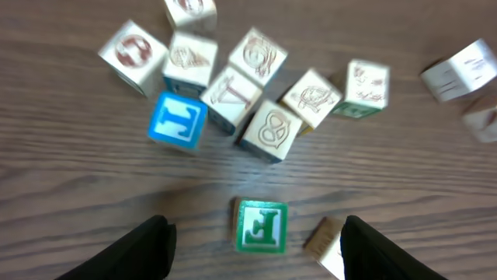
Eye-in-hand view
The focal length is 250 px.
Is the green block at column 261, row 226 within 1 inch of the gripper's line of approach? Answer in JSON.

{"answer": false}

